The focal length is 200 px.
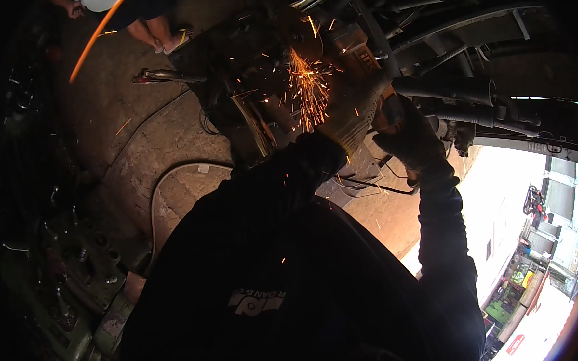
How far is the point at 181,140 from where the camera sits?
3.854 feet

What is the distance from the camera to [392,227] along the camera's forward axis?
68.61 inches

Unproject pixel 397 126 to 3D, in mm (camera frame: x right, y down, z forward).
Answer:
(171, -87, 275)

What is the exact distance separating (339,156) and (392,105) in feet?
0.40

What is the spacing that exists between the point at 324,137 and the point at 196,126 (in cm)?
116.6

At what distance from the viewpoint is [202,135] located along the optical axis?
3.932 ft

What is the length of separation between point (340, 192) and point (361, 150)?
204 millimetres

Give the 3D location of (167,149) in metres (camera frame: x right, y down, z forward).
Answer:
(-0.823, -0.213, 1.173)

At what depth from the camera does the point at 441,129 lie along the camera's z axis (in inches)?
19.45

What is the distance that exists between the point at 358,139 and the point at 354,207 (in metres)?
1.32

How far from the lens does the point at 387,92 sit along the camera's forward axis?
254mm

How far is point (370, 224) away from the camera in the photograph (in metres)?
1.60

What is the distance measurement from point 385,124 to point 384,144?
0.03m

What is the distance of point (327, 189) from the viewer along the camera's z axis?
818 mm

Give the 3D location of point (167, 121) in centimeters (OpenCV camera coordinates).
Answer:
(-82.3, -40.6, 113.6)

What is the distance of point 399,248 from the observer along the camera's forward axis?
1930 millimetres

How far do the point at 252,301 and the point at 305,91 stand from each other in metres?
0.32

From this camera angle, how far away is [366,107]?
9.15 inches
